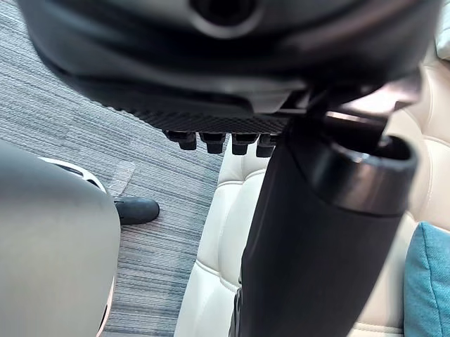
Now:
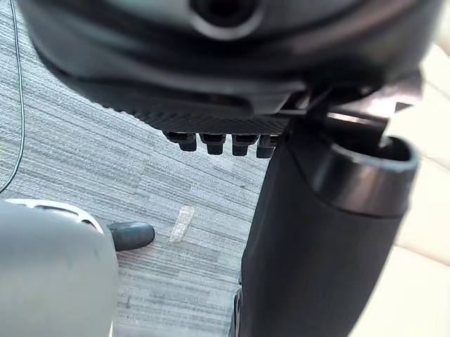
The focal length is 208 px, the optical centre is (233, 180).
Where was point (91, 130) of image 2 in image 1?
[10, 76]
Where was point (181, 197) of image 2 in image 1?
[117, 151]
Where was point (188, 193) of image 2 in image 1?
[126, 147]
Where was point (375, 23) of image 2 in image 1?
on the gripper
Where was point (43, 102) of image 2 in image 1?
out of view
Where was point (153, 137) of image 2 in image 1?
hidden
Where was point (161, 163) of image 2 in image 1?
[92, 113]
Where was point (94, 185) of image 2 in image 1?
[14, 135]
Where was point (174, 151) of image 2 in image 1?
hidden
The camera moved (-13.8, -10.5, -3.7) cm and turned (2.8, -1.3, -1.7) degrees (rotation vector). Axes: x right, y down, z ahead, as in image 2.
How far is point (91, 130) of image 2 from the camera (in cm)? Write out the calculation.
Match in image 1: (10, 76)
Lens distortion: too large to triangulate
Estimated depth ≈ 52.6 cm
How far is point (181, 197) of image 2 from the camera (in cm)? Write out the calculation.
Match in image 1: (117, 151)
Lens distortion: small
Corrected for the turn = (117, 151) rotated by (-2.8, 1.3, 1.7) degrees = (125, 158)
Shift in x = 125 - 181 = -56 px
Pixels from centre = 125 - 233 = -108 px
Depth = (focal length · move right - pixels from centre · move ahead) / shift = (208 · (-13.8) - (-108) · (-3.7)) / (-56) = (-2870.4 - 399.6) / (-56) = -3270 / (-56) = 58.4 cm
